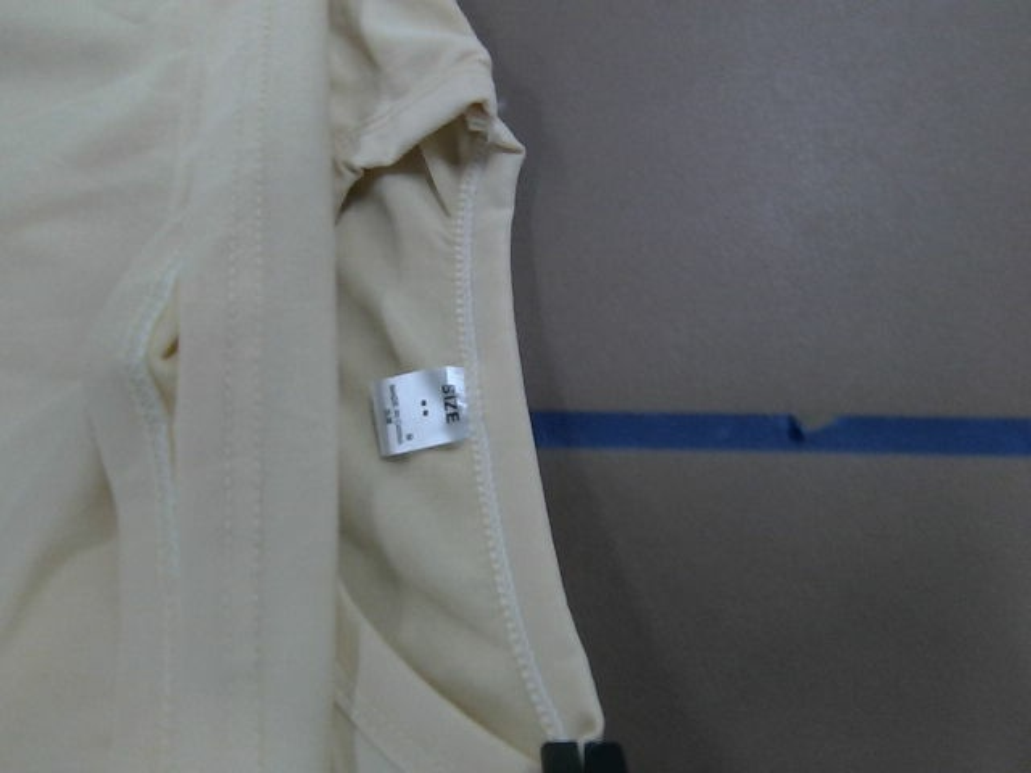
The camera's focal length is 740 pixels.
**In this picture, how far from the camera is the small white neck label near <421, 411>?**
19 cm

**Is the small white neck label near <421, 411> more than 4.1 cm wide, edge to edge?**
No

